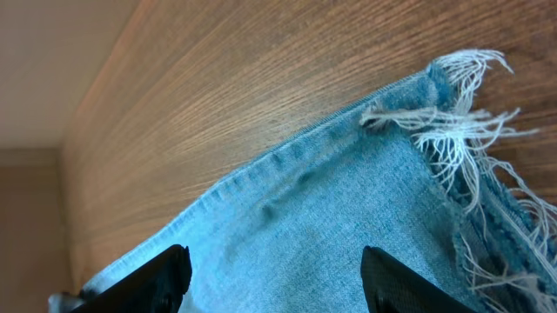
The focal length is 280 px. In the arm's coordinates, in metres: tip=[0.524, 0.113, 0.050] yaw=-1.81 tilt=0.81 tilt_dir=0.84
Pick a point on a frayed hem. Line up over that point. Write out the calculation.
Frayed hem: at (460, 122)
Spot straight below the gripper: (358, 220)
Error right in the picture ~ 0.040 m
Error up in the picture ~ 0.047 m
Picture right, in the arm's axes = (cos(yaw), sin(yaw)) = (cos(-1.81), sin(-1.81)) = (-0.237, -0.972)
Picture up, in the arm's axes = (-sin(yaw), cos(yaw)) = (0.972, -0.237)
Move = error right * picture right + error up * picture up = 0.040 * (-0.237, -0.972) + 0.047 * (0.972, -0.237) = (0.036, -0.050) m
Target = tip + move = (0.524, 0.113) + (0.036, -0.050) = (0.560, 0.063) m
Distance to move = sqrt(0.036**2 + (-0.050)**2) = 0.062 m
Lined up to begin with (within 0.02 m)? 0.062 >= 0.02, so no
